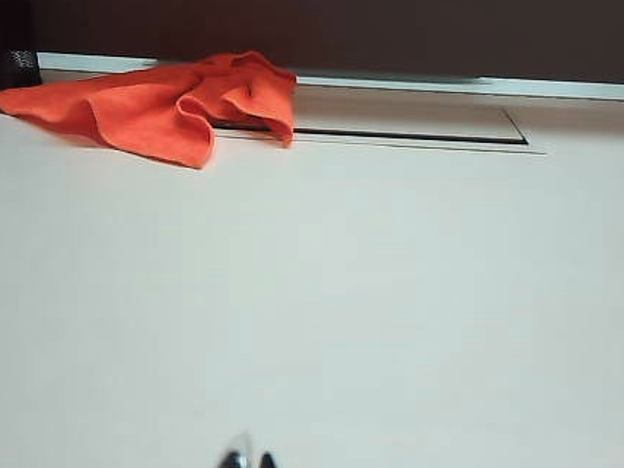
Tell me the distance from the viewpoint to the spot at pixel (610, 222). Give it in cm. 47.9
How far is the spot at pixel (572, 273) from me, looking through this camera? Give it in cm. 41.8
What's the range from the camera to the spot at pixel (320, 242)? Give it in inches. 17.0
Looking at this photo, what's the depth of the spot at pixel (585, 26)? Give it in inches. 25.8
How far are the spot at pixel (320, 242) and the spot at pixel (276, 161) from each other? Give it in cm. 12.6
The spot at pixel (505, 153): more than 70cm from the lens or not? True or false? False.
